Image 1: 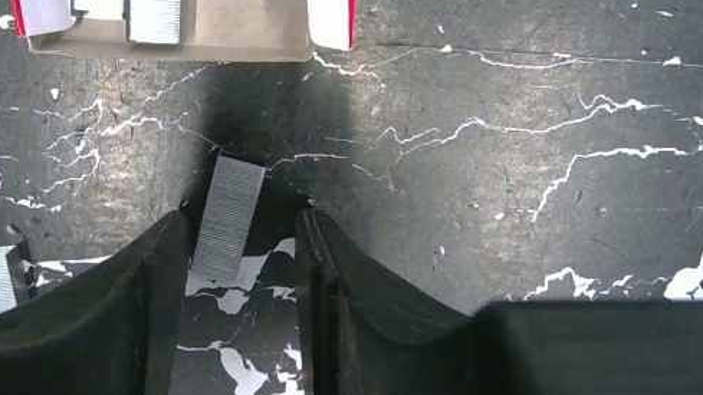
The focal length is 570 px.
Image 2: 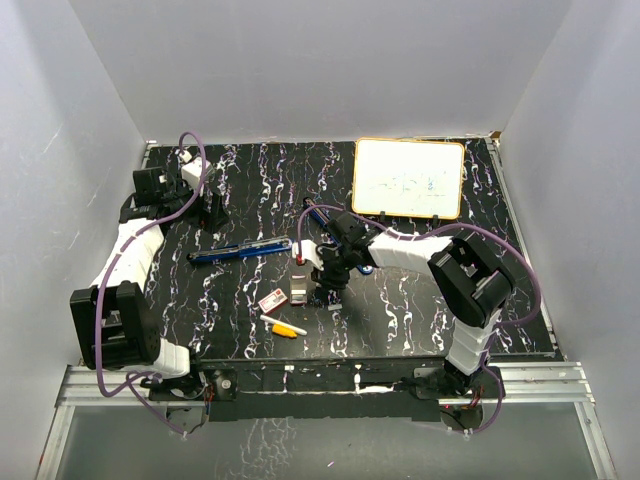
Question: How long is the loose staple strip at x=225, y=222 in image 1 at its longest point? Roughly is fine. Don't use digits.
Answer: Three centimetres

